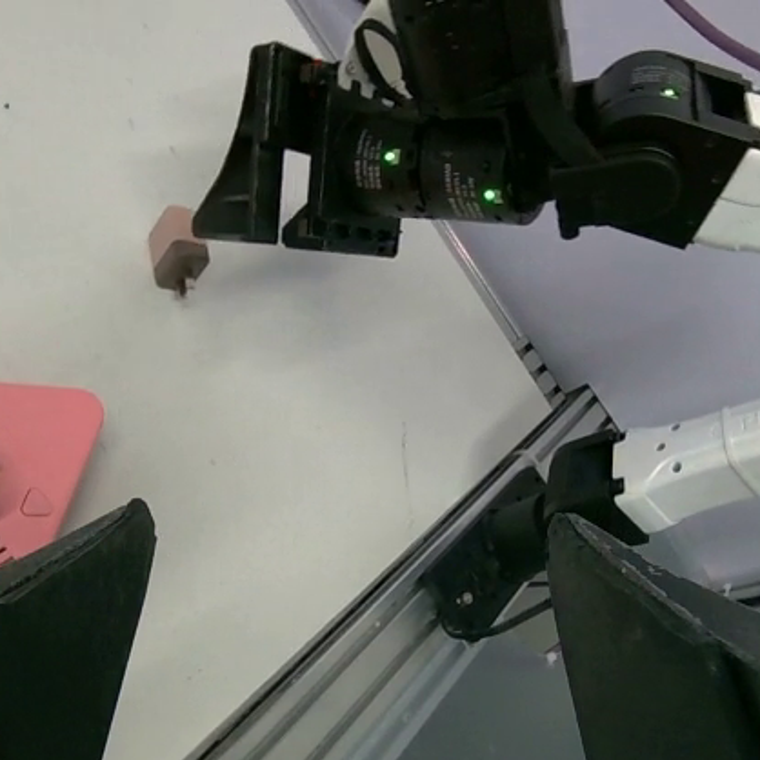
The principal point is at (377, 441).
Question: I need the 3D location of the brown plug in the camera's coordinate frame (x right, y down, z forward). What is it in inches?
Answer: (-5.3, -5.0, 19.3)

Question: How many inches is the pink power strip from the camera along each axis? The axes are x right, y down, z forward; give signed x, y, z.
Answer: (-7.2, -0.2, 14.9)

